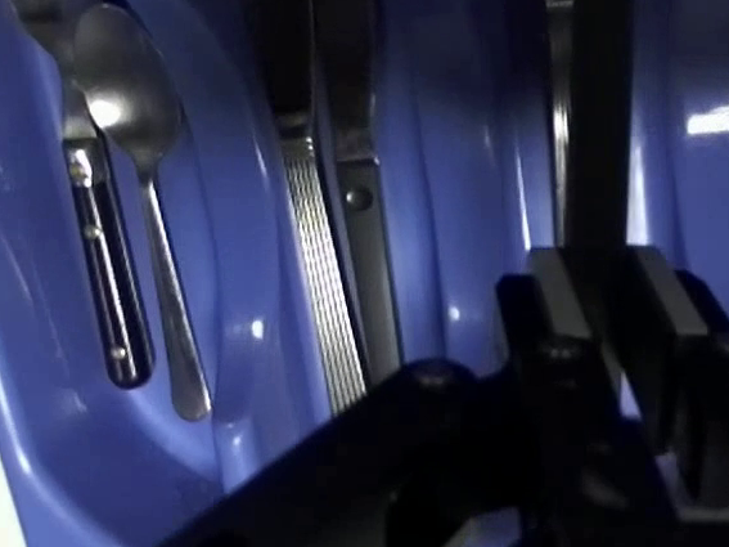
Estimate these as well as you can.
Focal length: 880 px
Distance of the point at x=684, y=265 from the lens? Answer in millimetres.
235 mm
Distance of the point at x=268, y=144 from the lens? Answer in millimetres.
257 mm
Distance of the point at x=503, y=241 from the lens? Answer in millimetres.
248 mm
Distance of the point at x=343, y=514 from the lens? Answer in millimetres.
98 mm
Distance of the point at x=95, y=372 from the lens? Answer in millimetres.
297 mm
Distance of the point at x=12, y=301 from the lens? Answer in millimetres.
267 mm
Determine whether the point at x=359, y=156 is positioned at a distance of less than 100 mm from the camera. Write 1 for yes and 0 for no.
0
